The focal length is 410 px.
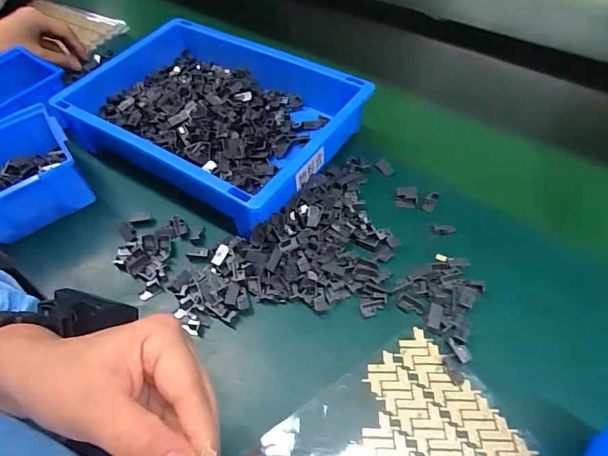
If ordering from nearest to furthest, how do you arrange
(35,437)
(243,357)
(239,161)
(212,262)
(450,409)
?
(35,437)
(450,409)
(243,357)
(212,262)
(239,161)

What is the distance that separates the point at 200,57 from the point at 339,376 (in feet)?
1.427

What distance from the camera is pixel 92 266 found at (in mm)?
395

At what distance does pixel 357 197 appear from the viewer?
1.393 ft

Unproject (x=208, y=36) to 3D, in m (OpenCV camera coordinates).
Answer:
(-0.120, -0.240, 0.510)

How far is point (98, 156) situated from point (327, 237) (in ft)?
0.999

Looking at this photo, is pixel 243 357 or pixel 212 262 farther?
pixel 212 262

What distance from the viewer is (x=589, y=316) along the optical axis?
34.3 centimetres

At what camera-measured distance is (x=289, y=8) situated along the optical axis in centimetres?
70.7

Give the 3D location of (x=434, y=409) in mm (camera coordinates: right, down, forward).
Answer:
(99, 138, 308)

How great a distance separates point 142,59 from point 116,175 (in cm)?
15.9

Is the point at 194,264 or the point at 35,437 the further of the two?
the point at 194,264

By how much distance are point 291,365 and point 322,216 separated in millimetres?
142

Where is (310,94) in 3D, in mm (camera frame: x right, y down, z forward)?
(8, -160, 488)

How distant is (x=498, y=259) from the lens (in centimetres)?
37.9

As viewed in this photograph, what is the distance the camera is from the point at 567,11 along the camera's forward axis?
71.9 centimetres

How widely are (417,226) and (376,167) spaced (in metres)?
0.090

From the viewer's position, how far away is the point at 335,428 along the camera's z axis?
1.006ft

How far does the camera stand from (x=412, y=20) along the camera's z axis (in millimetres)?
678

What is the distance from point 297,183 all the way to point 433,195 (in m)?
0.141

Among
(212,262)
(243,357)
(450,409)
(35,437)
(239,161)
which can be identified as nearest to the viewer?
(35,437)

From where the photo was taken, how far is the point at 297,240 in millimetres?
383

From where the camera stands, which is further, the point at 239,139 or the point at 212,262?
the point at 239,139
